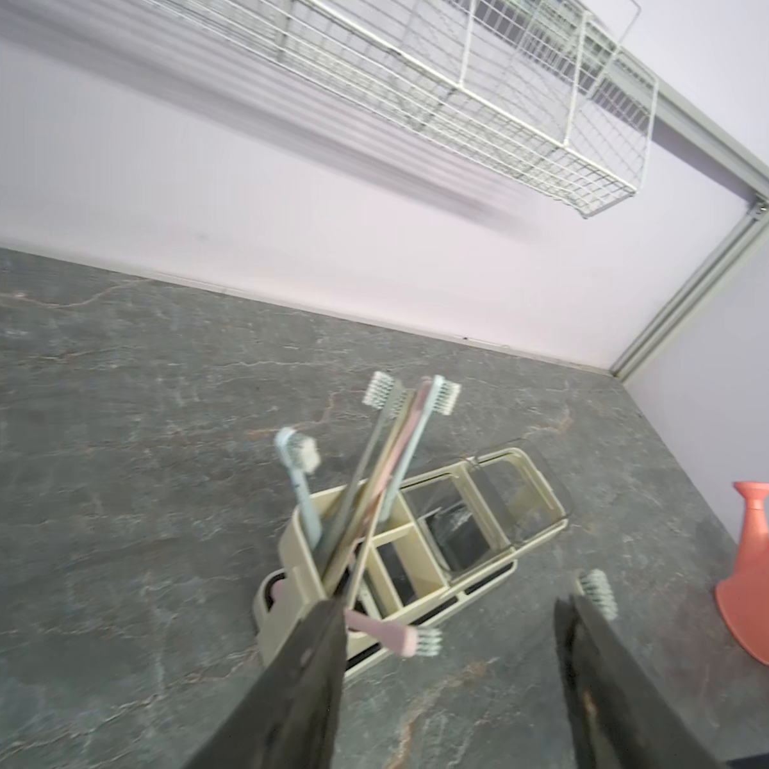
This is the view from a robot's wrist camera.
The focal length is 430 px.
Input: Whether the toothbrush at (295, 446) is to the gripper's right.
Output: no
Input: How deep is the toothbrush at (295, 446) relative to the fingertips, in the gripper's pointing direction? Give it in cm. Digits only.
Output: 9.5
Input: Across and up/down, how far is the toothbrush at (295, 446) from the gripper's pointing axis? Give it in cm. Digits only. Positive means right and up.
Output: (-6.5, -2.3)
